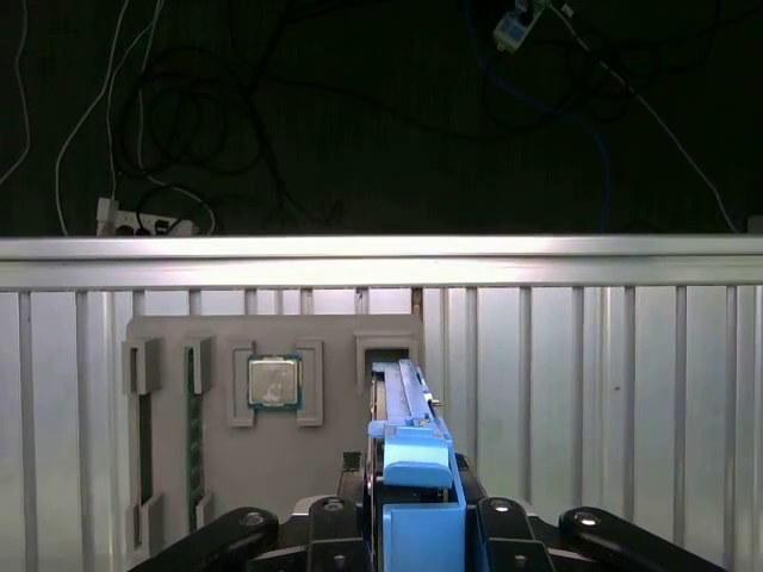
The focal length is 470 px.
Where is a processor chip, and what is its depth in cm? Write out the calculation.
Pixel: (274, 374)
Endpoints: (274, 356), (274, 408)
Size in pixels = 408 - 356 = 52 px
Physical size ≈ 3.5 cm
Depth = focal length · physical size / size in pixels = 470 · 3.5 / 52 = 31.6 cm
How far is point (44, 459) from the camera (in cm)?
33.5
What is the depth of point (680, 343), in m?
0.352
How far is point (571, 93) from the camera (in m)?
1.179
